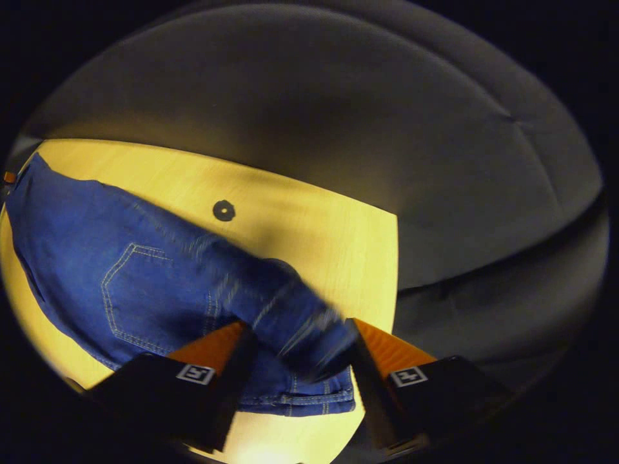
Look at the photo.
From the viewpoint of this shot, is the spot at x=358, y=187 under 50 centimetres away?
yep
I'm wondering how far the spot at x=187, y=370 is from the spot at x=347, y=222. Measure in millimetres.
approximately 282 millimetres
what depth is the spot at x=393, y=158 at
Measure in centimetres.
approximately 19.8 centimetres
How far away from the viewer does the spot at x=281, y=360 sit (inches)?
approximately 5.2 inches
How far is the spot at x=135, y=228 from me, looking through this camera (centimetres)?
approximately 19.2 centimetres
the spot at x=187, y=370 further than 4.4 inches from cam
nope
